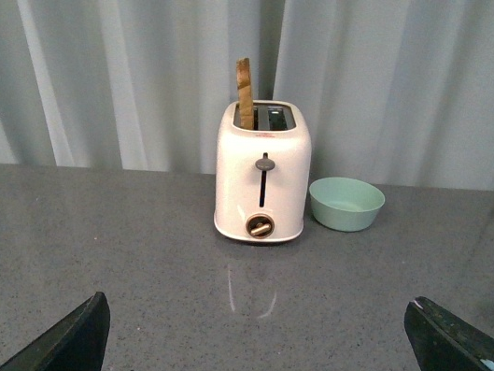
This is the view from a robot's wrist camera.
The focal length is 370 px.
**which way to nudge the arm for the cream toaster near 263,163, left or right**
right

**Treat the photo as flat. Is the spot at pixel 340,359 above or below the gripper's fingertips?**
below

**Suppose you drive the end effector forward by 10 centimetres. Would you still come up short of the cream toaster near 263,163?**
yep

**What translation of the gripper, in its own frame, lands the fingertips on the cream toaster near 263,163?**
4.4 centimetres to the right / 8.8 centimetres down / 35.7 centimetres forward

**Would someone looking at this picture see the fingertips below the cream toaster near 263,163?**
yep

